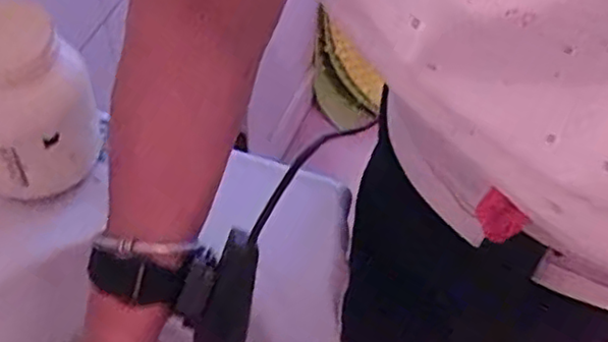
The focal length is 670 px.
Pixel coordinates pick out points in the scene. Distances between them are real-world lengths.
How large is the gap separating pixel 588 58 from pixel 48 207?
44.6 centimetres

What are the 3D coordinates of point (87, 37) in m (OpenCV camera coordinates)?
(-0.231, -0.143, 0.698)

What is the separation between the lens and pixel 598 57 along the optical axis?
0.616ft

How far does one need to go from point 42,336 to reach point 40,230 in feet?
0.281

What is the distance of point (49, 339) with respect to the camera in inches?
20.54

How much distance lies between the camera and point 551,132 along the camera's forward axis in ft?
0.674

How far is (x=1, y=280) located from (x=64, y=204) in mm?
79

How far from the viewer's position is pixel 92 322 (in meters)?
0.375

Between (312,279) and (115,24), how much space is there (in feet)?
1.317

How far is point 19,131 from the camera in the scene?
1.500ft

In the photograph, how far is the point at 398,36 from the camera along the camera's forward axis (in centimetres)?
22.9

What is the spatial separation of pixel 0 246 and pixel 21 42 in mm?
161

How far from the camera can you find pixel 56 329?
20.69 inches

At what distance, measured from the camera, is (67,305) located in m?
0.530

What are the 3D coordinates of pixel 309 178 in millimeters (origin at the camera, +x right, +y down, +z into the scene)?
(3, 6, 538)

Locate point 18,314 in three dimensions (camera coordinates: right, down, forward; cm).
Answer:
(-22.2, 11.1, 50.1)

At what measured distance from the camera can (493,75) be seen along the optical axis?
20.9 cm
